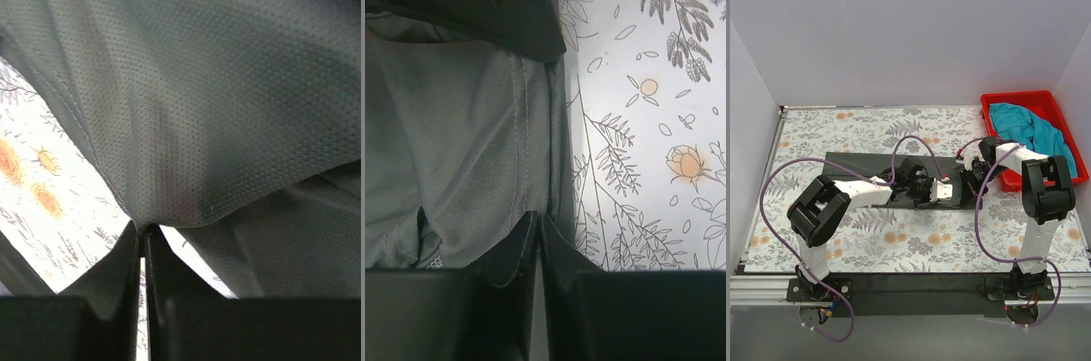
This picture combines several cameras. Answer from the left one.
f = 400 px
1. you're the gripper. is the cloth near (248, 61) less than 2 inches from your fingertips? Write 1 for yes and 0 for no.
0
